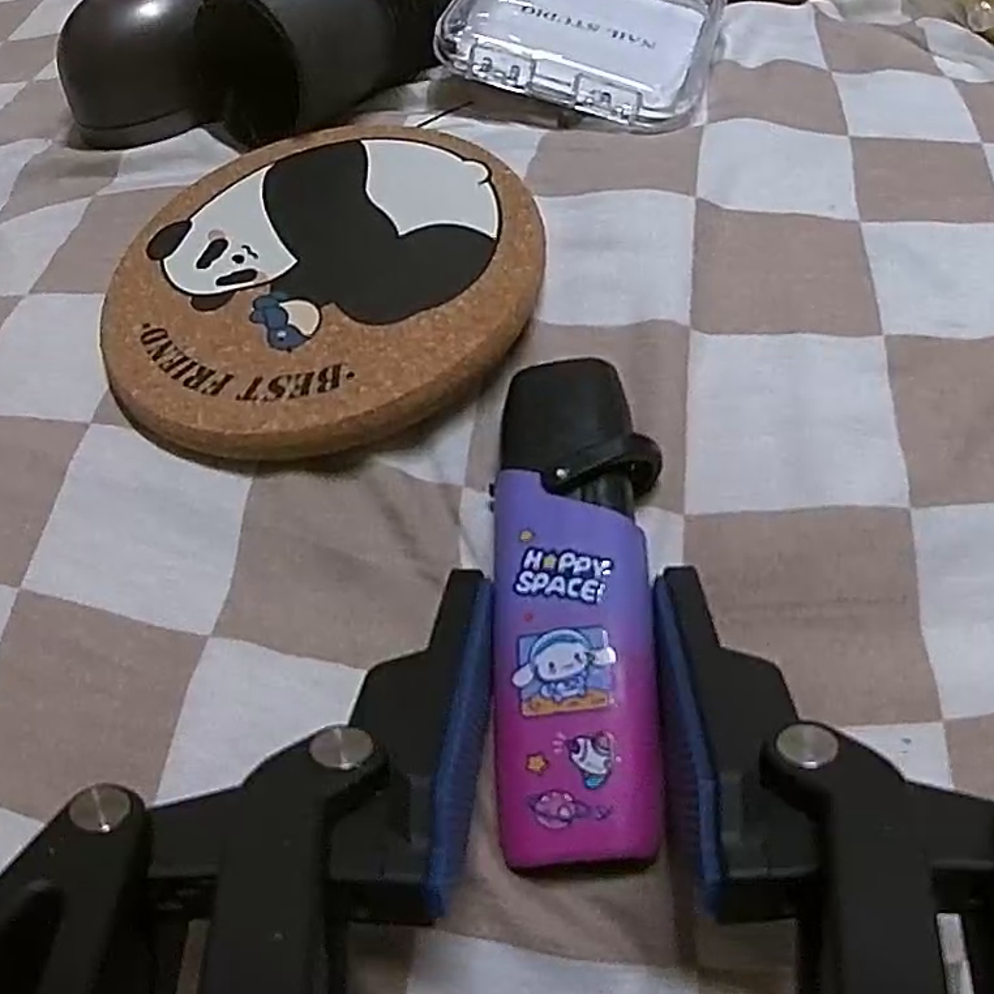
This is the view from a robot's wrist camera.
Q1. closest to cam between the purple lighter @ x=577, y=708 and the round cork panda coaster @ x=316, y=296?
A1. The purple lighter.

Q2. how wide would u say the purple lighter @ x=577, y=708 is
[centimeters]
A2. 2.2 cm.

